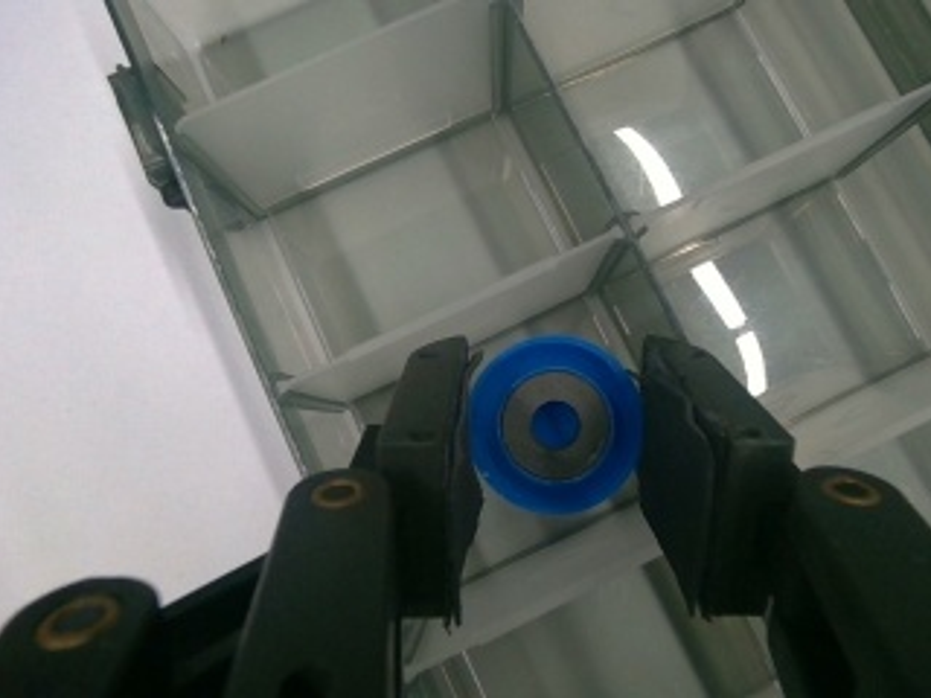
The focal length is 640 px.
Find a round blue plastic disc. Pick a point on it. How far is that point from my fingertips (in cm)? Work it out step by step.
Where the fingertips would meet: pixel (549, 385), depth ≈ 11.2 cm
Round blue plastic disc: pixel (565, 359), depth ≈ 9.3 cm
Forward = object depth - fingertip depth = 9.3 - 11.2 = -1.9 cm
Right of the fingertips ≈ 0.1 cm
Down from the fingertips ≈ -0.5 cm
Straight-line distance = √(forward² + right² + down²) = √((-1.9)² + 0.1² + (-0.5)²) = 2.0 cm
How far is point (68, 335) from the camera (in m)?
0.144
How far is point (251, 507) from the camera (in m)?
0.139
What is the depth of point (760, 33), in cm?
15.3
